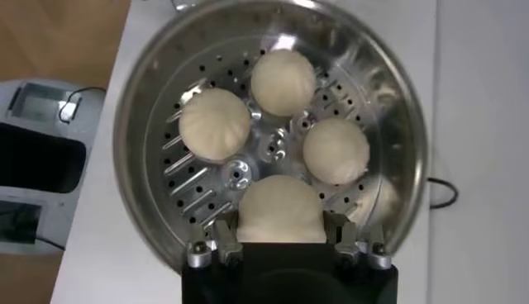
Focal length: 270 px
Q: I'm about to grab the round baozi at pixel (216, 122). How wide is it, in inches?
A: ~2.8 in
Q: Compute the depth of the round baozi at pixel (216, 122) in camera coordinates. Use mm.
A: ~262 mm
